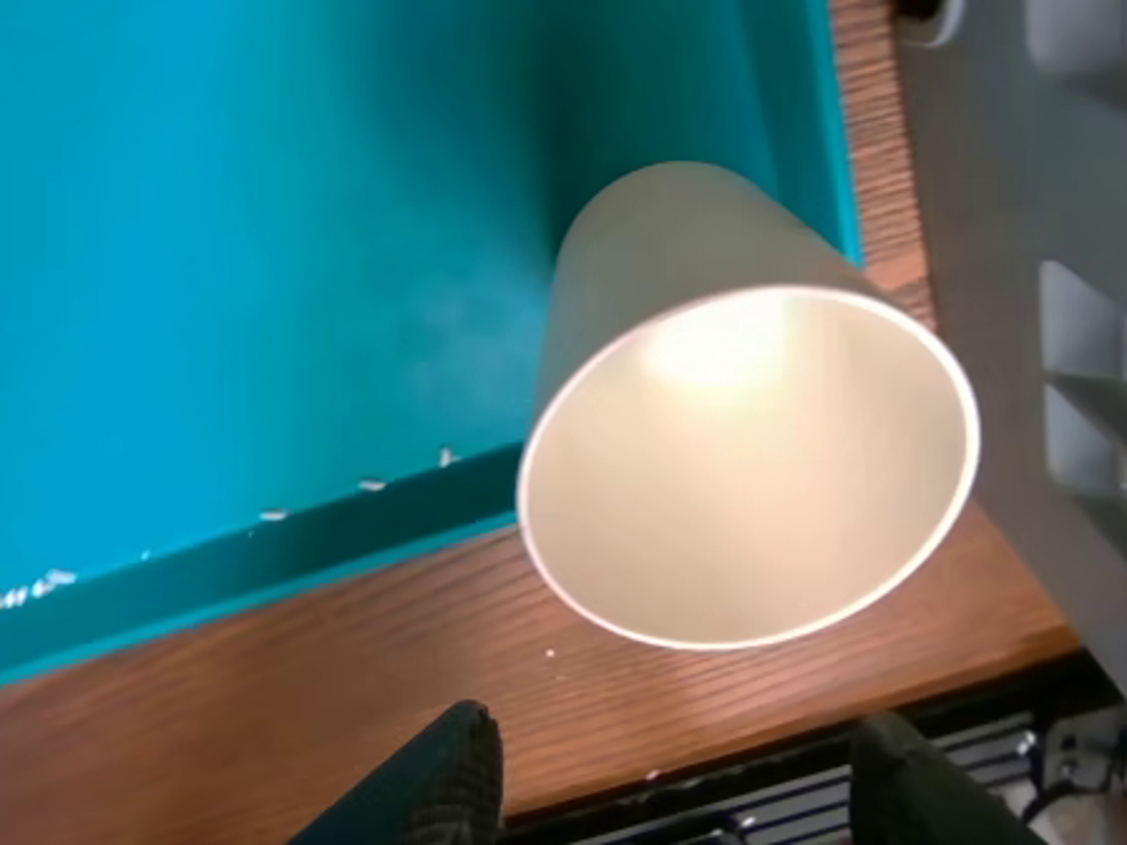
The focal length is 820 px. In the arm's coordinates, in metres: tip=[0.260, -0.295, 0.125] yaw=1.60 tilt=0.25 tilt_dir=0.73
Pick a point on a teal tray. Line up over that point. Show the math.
Teal tray: pixel (227, 199)
Where the gripper would land: (590, 276)
Gap right in the picture ≈ -0.076 m
Gap up in the picture ≈ 0.023 m
Picture right, in the arm's axes = (cos(yaw), sin(yaw)) = (cos(1.60), sin(1.60)) = (-0.029, 1.000)
Picture up, in the arm's axes = (-sin(yaw), cos(yaw)) = (-1.000, -0.029)
Move = gap right · picture right + gap up · picture up = -0.076 · (-0.029, 1.000) + 0.023 · (-1.000, -0.029) = (-0.021, -0.077) m
Goal = tip + move = (0.260, -0.295) + (-0.021, -0.077) = (0.239, -0.372) m
Length of the move = √((-0.021)² + (-0.077)²) = 0.080 m
Lined up to begin with (within 0.02 m)? 0.080 ≥ 0.02, so no
